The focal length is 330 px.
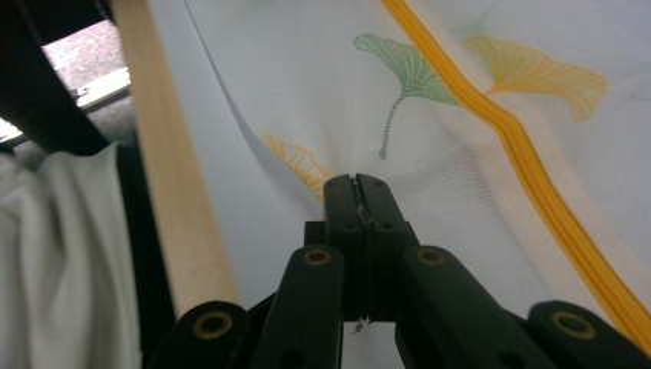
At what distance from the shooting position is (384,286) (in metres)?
0.080
